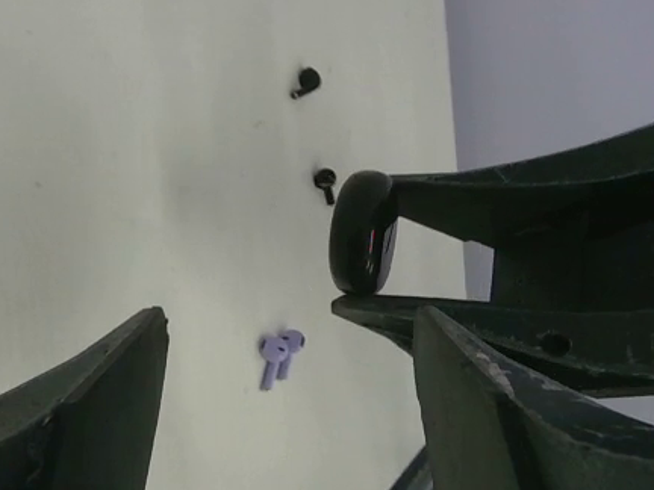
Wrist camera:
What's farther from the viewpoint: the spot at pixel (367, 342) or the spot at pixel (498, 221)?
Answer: the spot at pixel (367, 342)
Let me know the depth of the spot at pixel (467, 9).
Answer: ~0.856 meters
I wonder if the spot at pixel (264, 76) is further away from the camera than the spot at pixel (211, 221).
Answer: yes
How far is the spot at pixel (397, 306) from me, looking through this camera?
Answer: ~0.221 meters
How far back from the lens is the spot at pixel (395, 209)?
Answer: ~0.227 meters
